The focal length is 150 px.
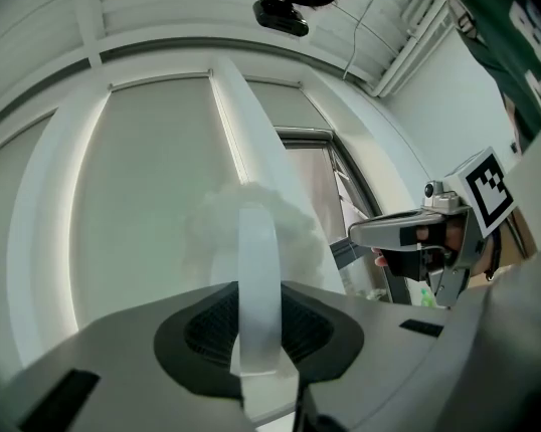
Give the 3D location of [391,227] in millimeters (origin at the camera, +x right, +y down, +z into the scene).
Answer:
(121, 12, 133)

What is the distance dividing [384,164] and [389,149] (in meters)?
0.161

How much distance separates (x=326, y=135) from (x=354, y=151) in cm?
23.2

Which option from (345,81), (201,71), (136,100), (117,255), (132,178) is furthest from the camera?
(345,81)

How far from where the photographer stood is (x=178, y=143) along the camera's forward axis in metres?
0.564

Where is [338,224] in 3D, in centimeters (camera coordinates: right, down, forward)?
(49.5, 6.4, 107.8)

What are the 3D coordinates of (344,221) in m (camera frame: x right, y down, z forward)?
(0.559, 0.044, 1.110)

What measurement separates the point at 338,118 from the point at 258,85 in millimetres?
659

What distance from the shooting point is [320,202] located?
1.053 metres

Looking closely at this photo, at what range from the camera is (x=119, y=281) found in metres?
0.339

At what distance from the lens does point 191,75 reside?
0.731m

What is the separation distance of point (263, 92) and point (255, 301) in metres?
1.288

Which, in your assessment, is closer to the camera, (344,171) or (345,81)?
(344,171)

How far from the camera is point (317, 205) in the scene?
1038 millimetres

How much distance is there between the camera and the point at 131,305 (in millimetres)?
333

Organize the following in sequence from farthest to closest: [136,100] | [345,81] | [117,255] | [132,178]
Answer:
1. [345,81]
2. [136,100]
3. [132,178]
4. [117,255]

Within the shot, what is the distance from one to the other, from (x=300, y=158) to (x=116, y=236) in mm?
1135

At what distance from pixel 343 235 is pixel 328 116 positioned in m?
0.937

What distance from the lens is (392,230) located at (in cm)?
13.2

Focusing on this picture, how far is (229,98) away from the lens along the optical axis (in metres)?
0.581

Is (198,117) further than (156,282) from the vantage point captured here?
Yes

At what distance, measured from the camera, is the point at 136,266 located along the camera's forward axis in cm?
37.8

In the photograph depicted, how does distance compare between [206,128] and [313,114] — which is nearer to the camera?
[206,128]
